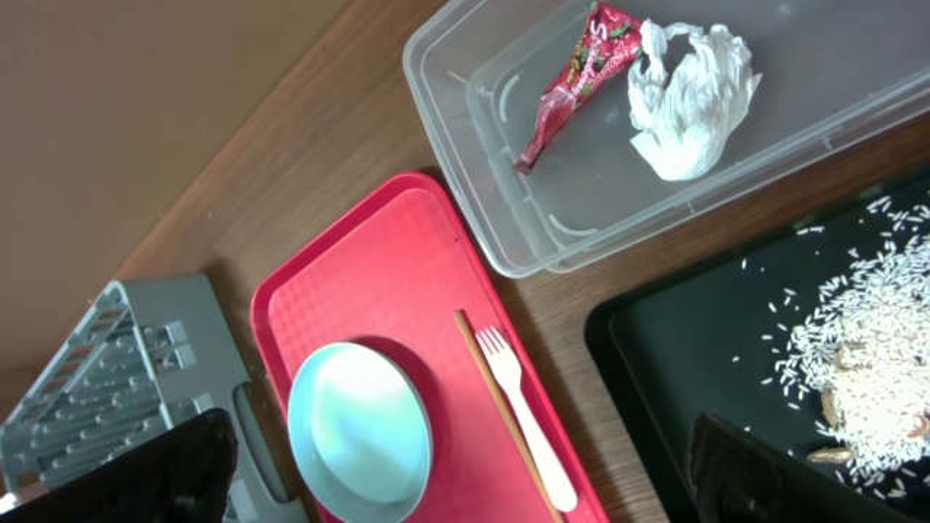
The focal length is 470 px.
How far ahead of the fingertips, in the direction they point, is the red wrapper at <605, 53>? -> Something like 0.306 metres.
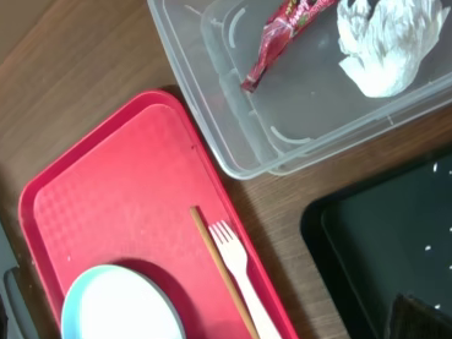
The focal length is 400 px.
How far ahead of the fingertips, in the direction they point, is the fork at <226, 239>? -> Something like 0.266 metres.
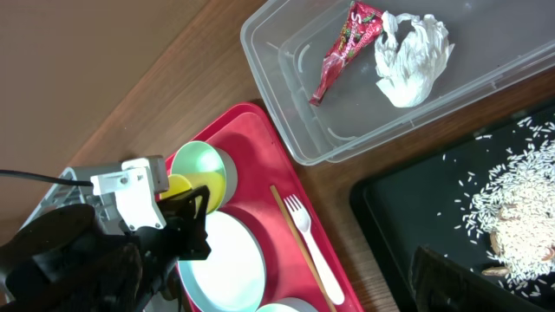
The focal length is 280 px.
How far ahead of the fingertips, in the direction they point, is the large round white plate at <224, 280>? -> Something like 0.272 metres.
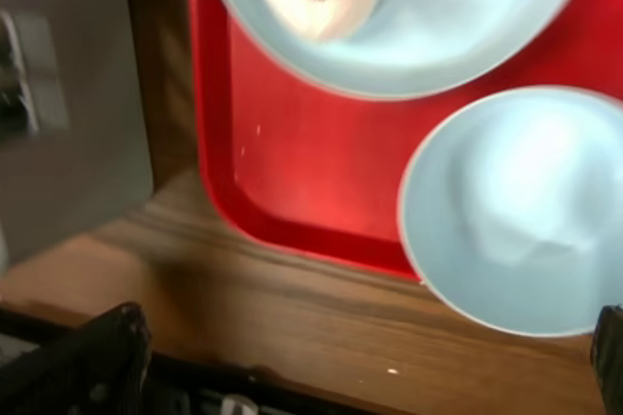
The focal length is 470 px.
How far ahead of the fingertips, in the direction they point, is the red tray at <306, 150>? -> Something like 0.181 metres.
